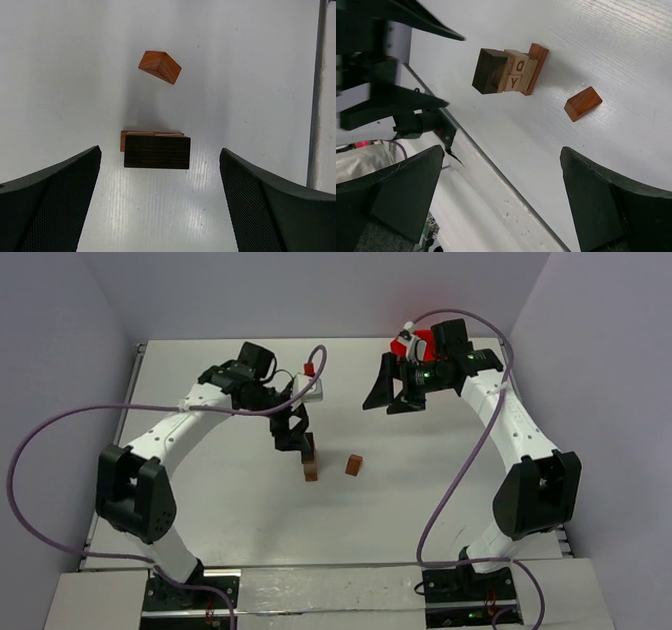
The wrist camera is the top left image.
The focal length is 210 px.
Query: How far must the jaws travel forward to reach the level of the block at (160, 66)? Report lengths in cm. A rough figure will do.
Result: 16 centimeters more.
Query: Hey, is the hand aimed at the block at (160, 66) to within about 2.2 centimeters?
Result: no
